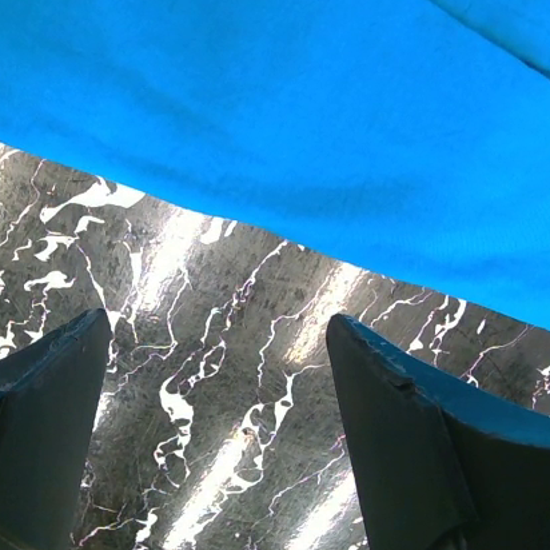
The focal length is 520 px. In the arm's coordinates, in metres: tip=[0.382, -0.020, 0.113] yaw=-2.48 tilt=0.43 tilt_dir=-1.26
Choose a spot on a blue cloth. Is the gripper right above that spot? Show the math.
Blue cloth: pixel (419, 104)
Spot straight below the gripper: (187, 203)
Offset right in the picture ≈ 0.103 m
Offset up in the picture ≈ 0.044 m
Picture right, in the arm's axes = (cos(yaw), sin(yaw)) = (cos(-2.48), sin(-2.48)) = (-0.789, -0.614)
Picture up, in the arm's axes = (-sin(yaw), cos(yaw)) = (0.614, -0.789)
Move = offset right × picture right + offset up × picture up = 0.103 × (-0.789, -0.614) + 0.044 × (0.614, -0.789) = (-0.054, -0.098) m
Target = tip + move = (0.382, -0.020) + (-0.054, -0.098) = (0.328, -0.118) m
Distance to move = √((-0.054)² + (-0.098)²) = 0.112 m
Lined up (within 0.02 m)? 0.112 ≥ 0.02, so no
